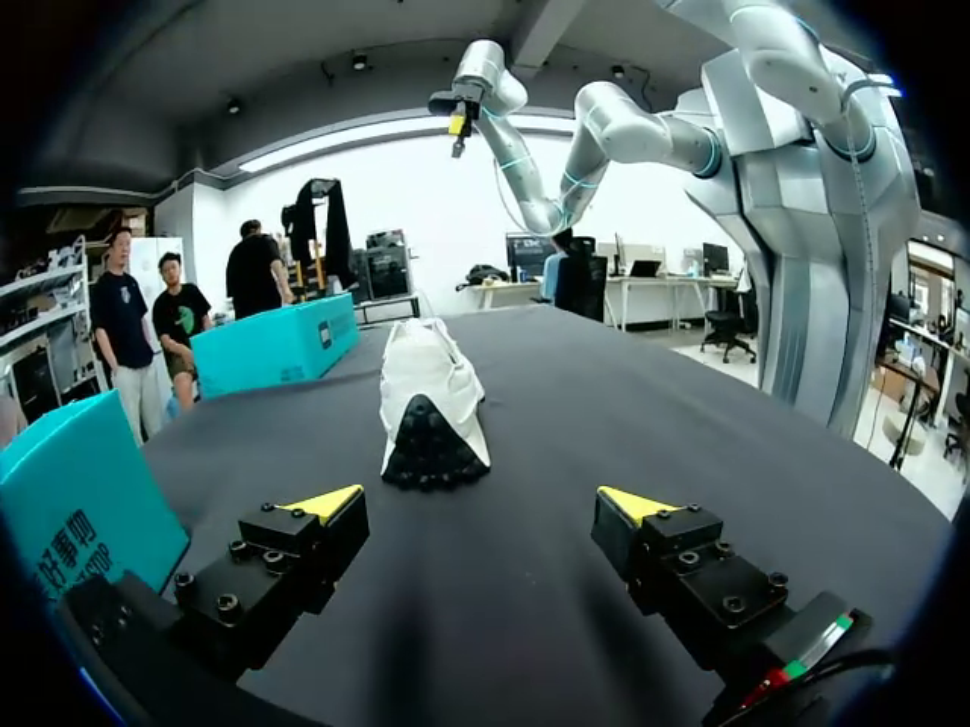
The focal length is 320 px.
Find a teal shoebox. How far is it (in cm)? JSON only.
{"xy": [291, 344], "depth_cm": 49.9}
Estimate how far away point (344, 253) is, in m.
2.245
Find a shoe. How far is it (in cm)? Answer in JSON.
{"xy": [432, 393], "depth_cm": 23.4}
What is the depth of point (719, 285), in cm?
299.0
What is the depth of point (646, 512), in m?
0.076
